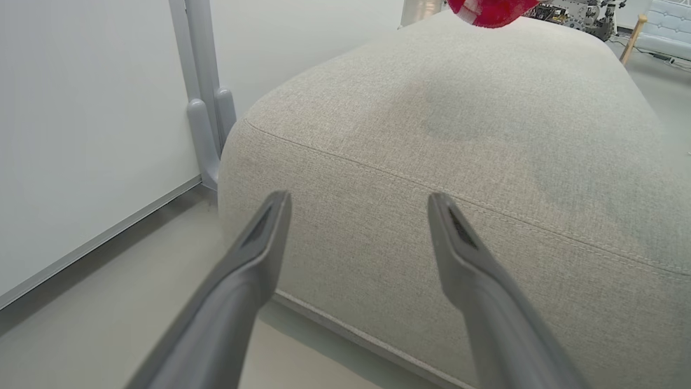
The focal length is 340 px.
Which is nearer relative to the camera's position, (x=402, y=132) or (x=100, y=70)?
(x=402, y=132)

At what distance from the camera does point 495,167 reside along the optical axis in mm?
317

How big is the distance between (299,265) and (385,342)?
13.8 cm

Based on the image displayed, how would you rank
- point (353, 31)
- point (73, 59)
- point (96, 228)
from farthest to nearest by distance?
point (353, 31) > point (96, 228) > point (73, 59)

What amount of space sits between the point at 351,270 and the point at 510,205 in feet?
0.559

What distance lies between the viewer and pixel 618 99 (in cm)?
45.2

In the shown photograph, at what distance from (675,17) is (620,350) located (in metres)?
2.274

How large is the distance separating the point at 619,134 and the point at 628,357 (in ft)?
0.779

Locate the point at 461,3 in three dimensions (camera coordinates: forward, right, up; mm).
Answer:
(283, 100, 164)

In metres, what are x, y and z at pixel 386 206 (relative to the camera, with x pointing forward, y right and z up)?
(0.325, 0.039, -0.011)

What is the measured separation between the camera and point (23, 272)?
1.547 feet

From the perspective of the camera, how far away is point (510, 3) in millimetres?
276

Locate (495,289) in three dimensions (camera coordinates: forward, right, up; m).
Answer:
(0.074, 0.032, -0.021)

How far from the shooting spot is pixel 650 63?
7.190 ft

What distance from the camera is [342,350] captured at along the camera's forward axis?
519mm

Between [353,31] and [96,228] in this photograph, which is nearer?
[96,228]

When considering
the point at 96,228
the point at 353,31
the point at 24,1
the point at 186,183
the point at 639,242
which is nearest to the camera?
the point at 639,242

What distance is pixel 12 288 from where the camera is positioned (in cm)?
46.4

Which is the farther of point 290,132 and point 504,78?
point 504,78

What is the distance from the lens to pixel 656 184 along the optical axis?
1.009 ft

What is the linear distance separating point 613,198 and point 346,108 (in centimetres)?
27.2

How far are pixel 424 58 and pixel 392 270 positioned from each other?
33.5 cm

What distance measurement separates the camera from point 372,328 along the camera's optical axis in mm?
402
